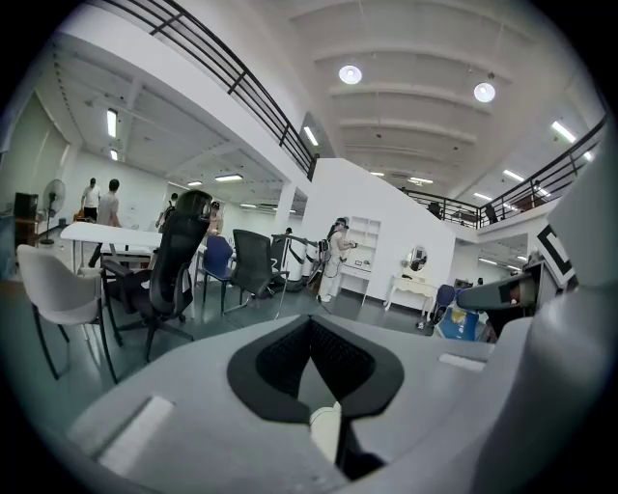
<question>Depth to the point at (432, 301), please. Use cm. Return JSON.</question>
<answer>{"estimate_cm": 241.1}</answer>
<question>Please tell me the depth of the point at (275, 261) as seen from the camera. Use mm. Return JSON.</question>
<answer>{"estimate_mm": 2611}</answer>
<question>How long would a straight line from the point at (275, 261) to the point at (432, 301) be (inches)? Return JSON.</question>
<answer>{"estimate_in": 131.4}</answer>
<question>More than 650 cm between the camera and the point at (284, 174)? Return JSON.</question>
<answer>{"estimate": false}</answer>
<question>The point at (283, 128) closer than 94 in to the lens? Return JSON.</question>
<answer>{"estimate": false}</answer>
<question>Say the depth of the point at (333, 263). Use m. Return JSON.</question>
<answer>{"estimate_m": 2.719}</answer>
